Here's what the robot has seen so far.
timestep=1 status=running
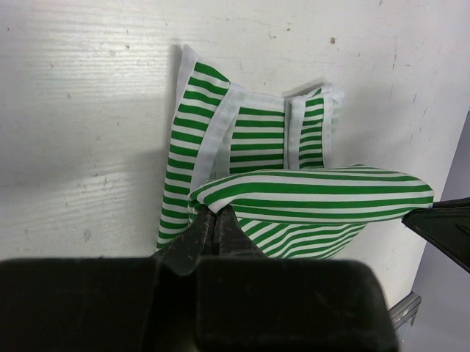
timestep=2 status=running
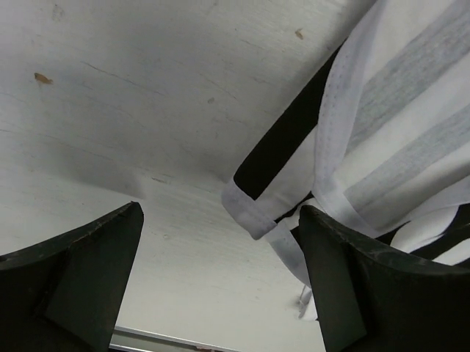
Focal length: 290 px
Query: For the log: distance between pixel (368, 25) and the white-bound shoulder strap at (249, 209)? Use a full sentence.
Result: From pixel (368, 25) to the white-bound shoulder strap at (249, 209) it is 94 mm.
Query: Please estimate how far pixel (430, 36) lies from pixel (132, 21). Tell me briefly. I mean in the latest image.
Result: The distance from pixel (430, 36) to pixel (132, 21) is 110 mm.
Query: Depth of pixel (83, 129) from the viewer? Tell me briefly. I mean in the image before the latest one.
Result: Looking through the camera, pixel (83, 129) is about 165 mm away.
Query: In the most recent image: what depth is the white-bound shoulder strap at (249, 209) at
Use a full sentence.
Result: Relative to the camera, the white-bound shoulder strap at (249, 209) sits at a depth of 150 mm.
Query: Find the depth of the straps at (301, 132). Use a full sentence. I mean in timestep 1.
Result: In camera coordinates, the straps at (301, 132) have a depth of 258 mm.
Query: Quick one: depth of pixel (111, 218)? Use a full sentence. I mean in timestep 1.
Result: By my estimate, pixel (111, 218) is 192 mm from the camera.
